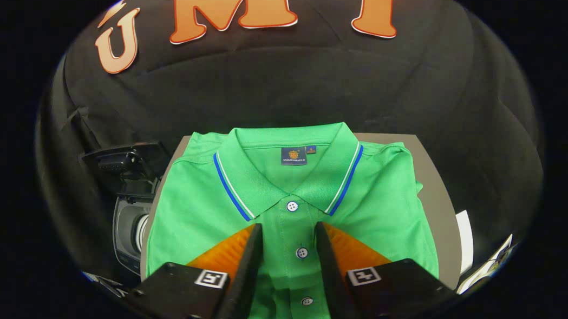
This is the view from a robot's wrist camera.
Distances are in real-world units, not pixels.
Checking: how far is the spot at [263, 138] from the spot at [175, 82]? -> Straight line: 51 centimeters.
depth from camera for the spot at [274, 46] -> The spot at [274, 46] sits about 41 centimeters away.
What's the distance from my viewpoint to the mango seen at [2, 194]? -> I can't see the mango here.
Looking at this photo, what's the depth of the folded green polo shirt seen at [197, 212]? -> I'd say 16 centimeters.
